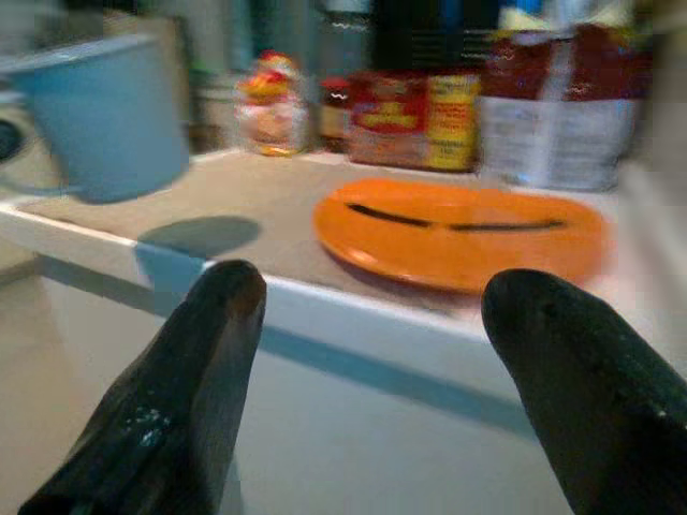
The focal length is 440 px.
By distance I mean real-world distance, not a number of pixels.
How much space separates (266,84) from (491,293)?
577 mm

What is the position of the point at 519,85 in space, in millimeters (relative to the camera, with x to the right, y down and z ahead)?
(182, -177, 454)

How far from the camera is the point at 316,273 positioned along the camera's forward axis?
278 mm

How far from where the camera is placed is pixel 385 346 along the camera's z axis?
22.3 cm

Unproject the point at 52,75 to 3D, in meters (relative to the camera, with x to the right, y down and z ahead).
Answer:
(-0.149, -0.091, 0.218)

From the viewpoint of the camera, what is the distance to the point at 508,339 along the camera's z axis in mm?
91

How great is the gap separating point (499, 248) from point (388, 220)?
89 mm

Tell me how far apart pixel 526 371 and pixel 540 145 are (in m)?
0.436

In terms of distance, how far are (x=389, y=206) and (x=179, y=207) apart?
192 mm

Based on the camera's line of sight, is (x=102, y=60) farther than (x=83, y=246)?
No

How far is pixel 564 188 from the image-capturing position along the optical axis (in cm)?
46.3

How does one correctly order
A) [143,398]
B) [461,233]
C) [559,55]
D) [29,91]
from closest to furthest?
[143,398], [29,91], [461,233], [559,55]

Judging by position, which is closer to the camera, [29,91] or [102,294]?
[29,91]

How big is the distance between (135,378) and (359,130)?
54.6 centimetres

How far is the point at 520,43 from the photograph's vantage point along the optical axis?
0.449 m

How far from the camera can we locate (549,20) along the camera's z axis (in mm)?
456

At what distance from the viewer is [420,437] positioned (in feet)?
0.793

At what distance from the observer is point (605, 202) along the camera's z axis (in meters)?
0.407

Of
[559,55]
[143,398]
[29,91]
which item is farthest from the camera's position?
[559,55]

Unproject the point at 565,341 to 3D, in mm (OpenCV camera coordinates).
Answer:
(36, 14, 71)

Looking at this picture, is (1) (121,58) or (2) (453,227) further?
(2) (453,227)

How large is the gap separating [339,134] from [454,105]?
7.06 inches

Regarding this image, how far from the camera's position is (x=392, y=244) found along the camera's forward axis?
0.978ft
